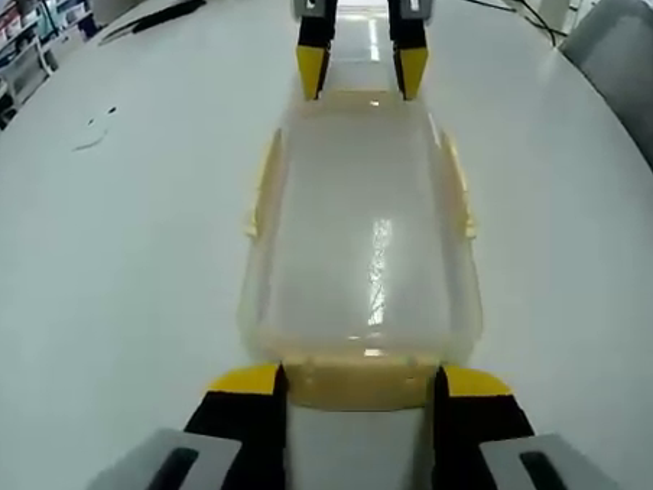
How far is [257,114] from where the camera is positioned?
0.717 ft

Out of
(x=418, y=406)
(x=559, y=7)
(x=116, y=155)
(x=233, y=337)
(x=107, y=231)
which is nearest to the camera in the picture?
(x=418, y=406)

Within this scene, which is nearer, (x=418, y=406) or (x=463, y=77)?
(x=418, y=406)

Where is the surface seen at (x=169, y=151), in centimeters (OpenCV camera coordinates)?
(-12.5, -7.1, 21.0)

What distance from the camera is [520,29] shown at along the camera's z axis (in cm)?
31.9

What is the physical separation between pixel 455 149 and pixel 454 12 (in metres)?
0.352

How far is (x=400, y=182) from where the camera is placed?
6.53 inches

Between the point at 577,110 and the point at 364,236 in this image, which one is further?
the point at 577,110

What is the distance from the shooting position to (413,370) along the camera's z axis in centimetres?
11.1

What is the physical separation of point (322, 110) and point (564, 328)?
21.0 cm

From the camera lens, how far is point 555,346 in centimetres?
11.7

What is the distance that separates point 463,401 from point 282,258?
10.5 cm

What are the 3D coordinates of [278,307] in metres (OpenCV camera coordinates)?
(-0.023, 0.029, 0.139)

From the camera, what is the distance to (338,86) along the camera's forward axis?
0.228 metres

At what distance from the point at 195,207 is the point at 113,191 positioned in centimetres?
9.2

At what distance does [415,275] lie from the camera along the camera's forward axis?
0.140 meters

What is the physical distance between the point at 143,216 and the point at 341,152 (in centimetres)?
13.9

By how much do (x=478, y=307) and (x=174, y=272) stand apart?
16.2 cm

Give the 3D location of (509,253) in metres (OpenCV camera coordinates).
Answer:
(0.099, 0.006, 0.145)

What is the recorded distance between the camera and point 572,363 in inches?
4.33

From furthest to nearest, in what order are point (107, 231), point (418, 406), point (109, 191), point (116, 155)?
point (116, 155), point (109, 191), point (107, 231), point (418, 406)

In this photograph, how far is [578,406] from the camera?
98 millimetres

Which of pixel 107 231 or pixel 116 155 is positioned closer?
pixel 107 231
